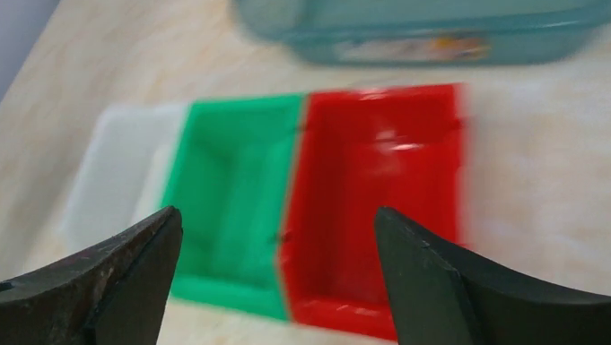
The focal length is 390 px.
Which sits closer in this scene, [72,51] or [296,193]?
[296,193]

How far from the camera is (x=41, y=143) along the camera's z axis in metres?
0.57

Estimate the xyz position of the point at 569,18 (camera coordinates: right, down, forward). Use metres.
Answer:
(0.180, -0.105, 0.266)

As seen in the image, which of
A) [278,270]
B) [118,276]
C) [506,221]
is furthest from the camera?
[506,221]

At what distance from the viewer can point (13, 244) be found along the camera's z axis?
1.655 feet

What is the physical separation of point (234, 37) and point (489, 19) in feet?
1.06

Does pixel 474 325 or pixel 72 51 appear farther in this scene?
pixel 72 51

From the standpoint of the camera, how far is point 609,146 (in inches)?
11.81

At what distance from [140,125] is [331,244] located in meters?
0.27

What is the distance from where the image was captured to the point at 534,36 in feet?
0.96

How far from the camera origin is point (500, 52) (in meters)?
0.32

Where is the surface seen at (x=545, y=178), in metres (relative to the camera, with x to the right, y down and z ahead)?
(0.187, 0.005, 0.307)

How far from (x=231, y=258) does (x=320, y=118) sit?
16.0 centimetres

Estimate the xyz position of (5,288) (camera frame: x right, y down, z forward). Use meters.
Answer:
(-0.057, 0.022, 0.071)

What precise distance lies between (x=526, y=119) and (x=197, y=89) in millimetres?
367

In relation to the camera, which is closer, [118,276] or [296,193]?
[118,276]

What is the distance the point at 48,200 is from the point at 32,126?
0.542 ft

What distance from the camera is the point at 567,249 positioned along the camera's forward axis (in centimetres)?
28.4

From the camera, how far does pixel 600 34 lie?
0.34m

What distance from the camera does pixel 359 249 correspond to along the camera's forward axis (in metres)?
0.34

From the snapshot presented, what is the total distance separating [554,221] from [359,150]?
0.16 meters

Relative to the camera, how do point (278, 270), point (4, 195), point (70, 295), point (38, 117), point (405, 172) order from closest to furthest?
1. point (70, 295)
2. point (278, 270)
3. point (405, 172)
4. point (4, 195)
5. point (38, 117)

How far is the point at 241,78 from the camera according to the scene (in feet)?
1.54
